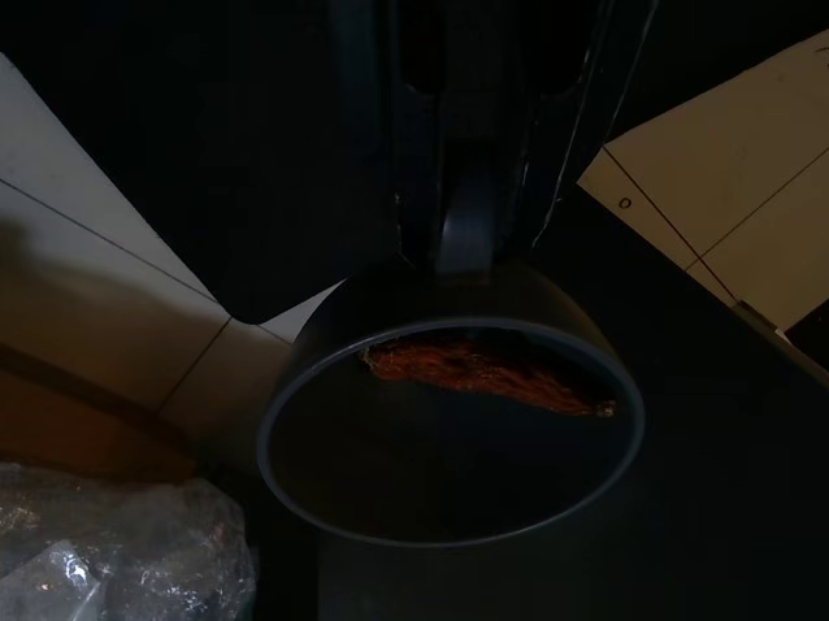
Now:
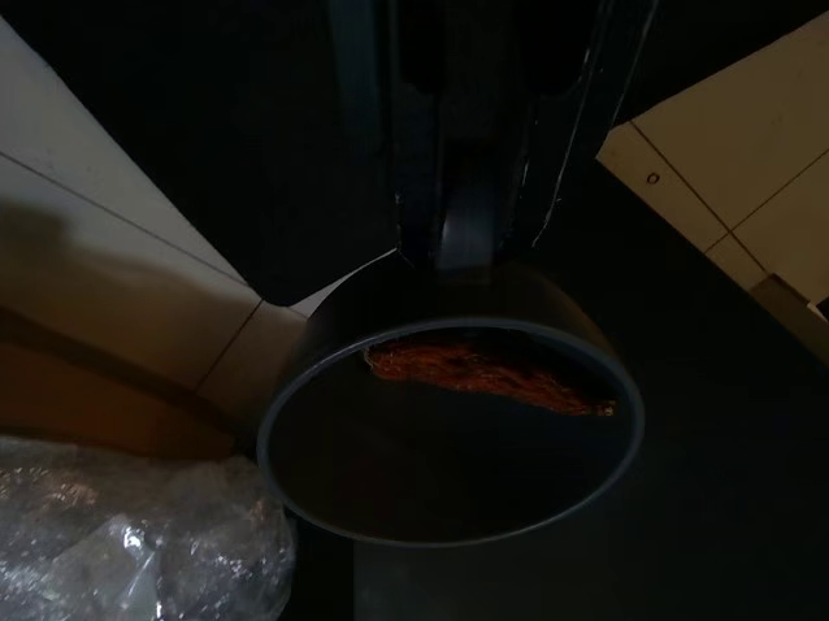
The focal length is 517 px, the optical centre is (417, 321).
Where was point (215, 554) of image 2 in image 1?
[167, 584]
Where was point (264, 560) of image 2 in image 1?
[221, 591]
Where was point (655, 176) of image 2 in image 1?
[627, 200]
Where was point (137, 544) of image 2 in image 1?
[81, 574]
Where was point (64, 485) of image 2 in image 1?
[1, 508]
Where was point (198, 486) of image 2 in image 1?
[152, 510]
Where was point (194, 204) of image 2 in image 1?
[163, 216]
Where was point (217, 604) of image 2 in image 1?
out of view
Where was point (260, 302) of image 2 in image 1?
[228, 319]
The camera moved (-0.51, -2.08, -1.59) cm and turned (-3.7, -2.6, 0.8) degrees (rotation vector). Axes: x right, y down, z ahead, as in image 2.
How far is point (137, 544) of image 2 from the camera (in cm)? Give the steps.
Same point in image 1: (81, 574)
Lens distortion: small
Corrected for the turn = (81, 574) rotated by (3.7, 2.6, -0.8) degrees = (125, 532)
Disparity in x = 125 - 137 = -12 px
Pixels from centre = 125 - 417 = -292 px
Depth = (focal length · move right - pixels from centre · move ahead) / disparity = (517 · (-0.51) - (-292) · (-1.59)) / (-12) = (-263.67 - 464.28) / (-12) = -727.95 / (-12) = 60.7 cm
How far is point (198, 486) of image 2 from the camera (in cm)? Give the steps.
Same point in image 1: (152, 510)
Lens distortion: small
Corrected for the turn = (152, 510) rotated by (3.7, 2.6, -0.8) degrees = (188, 473)
Disparity in y = 473 - 486 = -13 px
Pixels from centre = 473 - 321 = 152 px
Depth = (focal length · move down - pixels from centre · move ahead) / disparity = (517 · (-2.08) - 152 · (-1.59)) / (-13) = (-1075.36 - (-241.68)) / (-13) = -833.68 / (-13) = 64.1 cm
